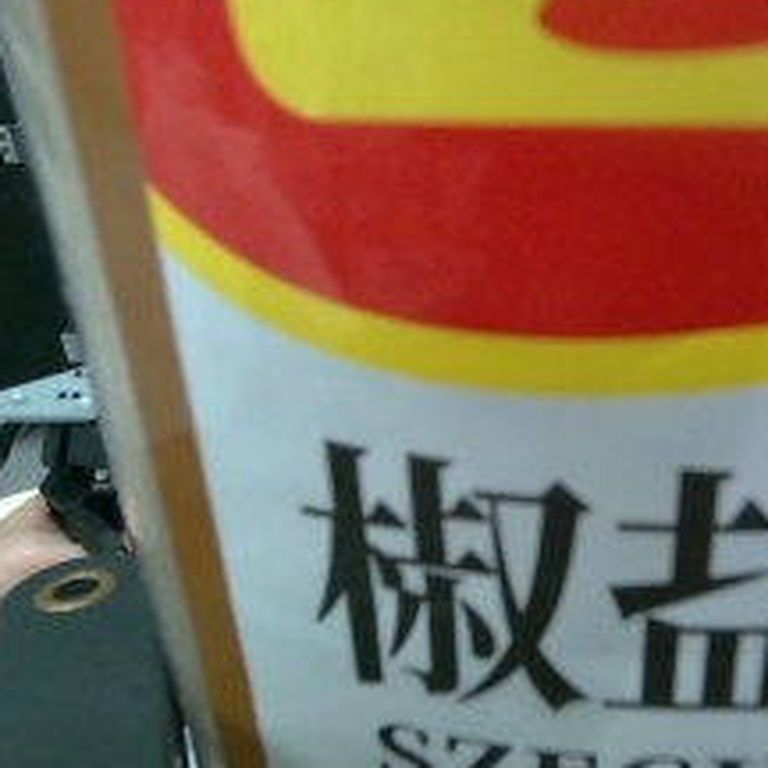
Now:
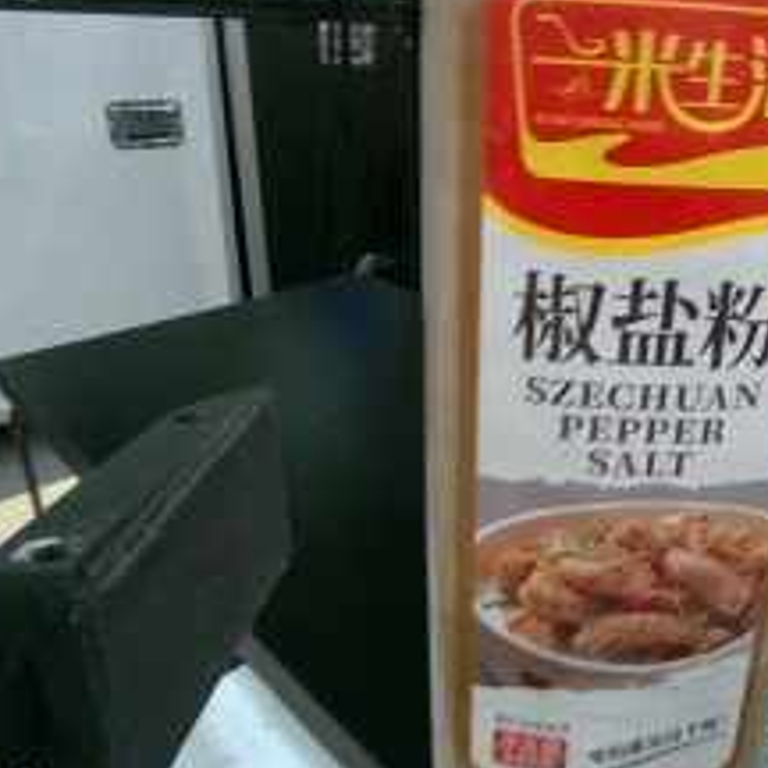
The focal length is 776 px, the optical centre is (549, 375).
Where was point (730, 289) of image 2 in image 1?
moved
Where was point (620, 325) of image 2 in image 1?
moved
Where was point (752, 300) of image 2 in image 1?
moved
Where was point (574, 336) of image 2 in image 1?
moved
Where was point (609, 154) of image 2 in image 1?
moved
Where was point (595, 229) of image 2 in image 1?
moved
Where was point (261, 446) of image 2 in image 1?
on the gripper
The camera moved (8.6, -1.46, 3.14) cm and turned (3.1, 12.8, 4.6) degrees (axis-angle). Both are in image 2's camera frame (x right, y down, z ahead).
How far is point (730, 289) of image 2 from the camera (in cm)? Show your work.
In image 1: it moved, so can't triangulate
Depth ≈ 11.5 cm
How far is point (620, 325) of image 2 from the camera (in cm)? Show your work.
In image 1: it moved, so can't triangulate
Depth ≈ 11.5 cm
